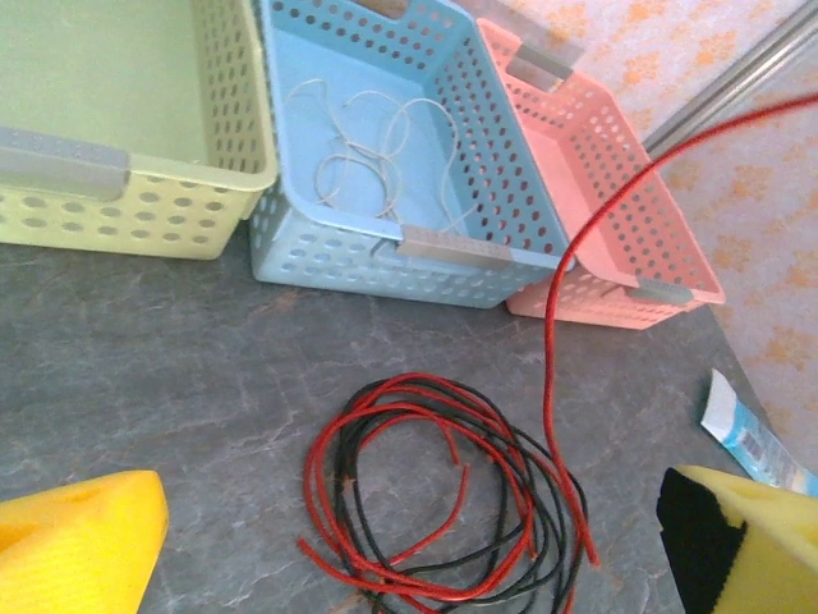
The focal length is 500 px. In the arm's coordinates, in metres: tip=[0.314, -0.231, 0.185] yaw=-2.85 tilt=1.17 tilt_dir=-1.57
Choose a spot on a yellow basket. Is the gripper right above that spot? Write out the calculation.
Yellow basket: pixel (188, 122)
Spot straight below the gripper: (194, 592)
Gap right in the picture ≈ -0.070 m
Gap up in the picture ≈ 0.270 m
Picture right, in the arm's axes = (cos(yaw), sin(yaw)) = (cos(-2.85), sin(-2.85)) = (-0.958, -0.287)
Picture up, in the arm's axes = (-sin(yaw), cos(yaw)) = (0.287, -0.958)
Move = gap right × picture right + gap up × picture up = -0.070 × (-0.958, -0.287) + 0.270 × (0.287, -0.958) = (0.145, -0.239) m
Target = tip + move = (0.314, -0.231) + (0.145, -0.239) = (0.459, -0.470) m
Distance to move = √(0.145² + (-0.239)²) = 0.280 m
Lined up (within 0.02 m)? 0.280 ≥ 0.02, so no
